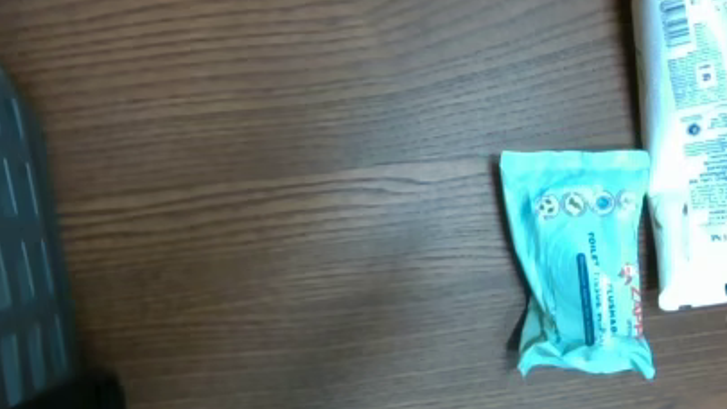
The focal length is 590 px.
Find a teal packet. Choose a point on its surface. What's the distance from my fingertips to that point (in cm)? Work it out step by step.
Where the fingertips would meet: at (417, 399), depth: about 9.5 cm
Teal packet: at (573, 191), depth: about 32.4 cm
Ahead = object depth - fingertip depth = 32.4 - 9.5 = 22.9 cm
Right of the fingertips: about 8.4 cm
Down from the fingertips: about -3.5 cm
Total distance = sqrt(ahead^2 + right^2 + down^2) = sqrt(22.9^2 + 8.4^2 + (-3.5)^2) = 24.6 cm
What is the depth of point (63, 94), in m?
0.32
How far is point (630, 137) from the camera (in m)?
0.35
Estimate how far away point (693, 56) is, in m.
0.32
